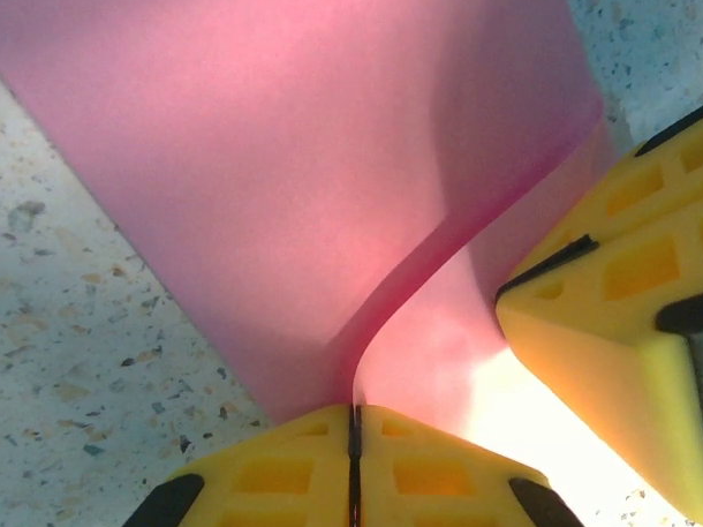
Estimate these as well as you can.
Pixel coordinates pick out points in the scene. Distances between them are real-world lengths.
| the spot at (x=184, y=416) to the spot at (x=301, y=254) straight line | 4 cm |
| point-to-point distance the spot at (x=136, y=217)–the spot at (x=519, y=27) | 8 cm |
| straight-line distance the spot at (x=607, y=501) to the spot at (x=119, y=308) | 14 cm |
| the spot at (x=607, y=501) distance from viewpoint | 13 cm |
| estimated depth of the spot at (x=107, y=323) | 8 cm |
